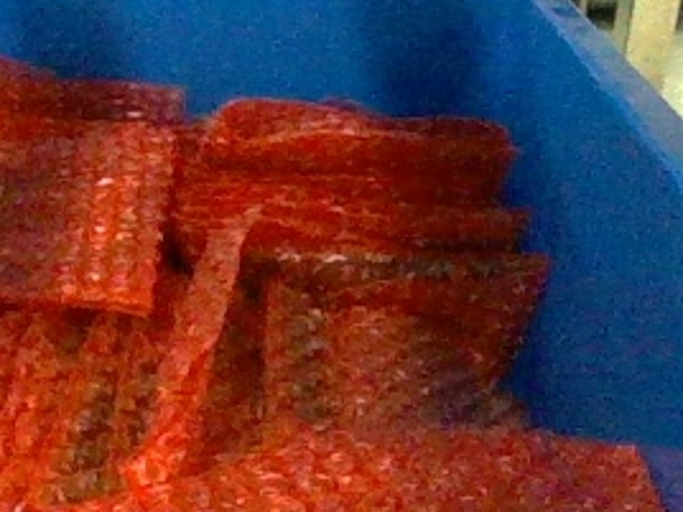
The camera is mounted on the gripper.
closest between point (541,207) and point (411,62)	Point (541,207).
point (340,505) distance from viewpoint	0.26 meters.
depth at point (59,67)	0.51 meters.
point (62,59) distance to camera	0.51 meters.
